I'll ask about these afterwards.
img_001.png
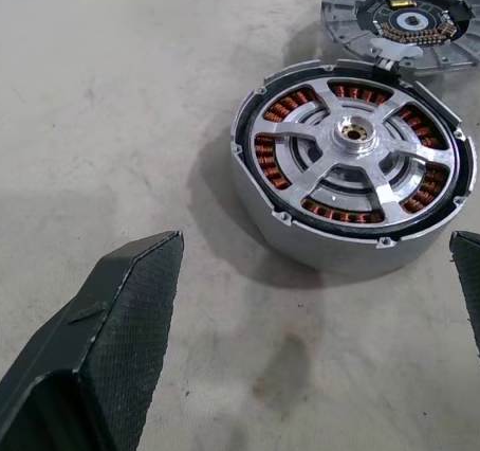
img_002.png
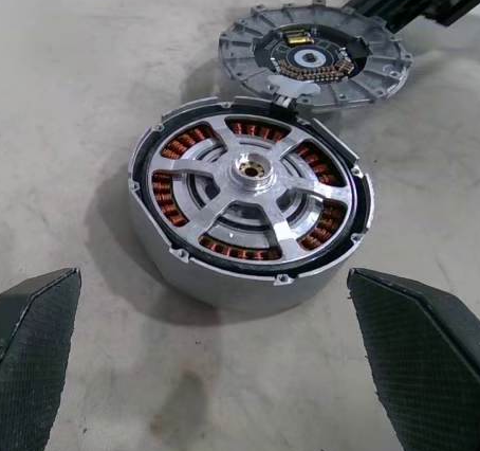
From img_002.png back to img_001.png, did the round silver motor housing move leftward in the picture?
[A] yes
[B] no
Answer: B
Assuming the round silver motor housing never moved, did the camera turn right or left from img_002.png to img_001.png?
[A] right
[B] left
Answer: B
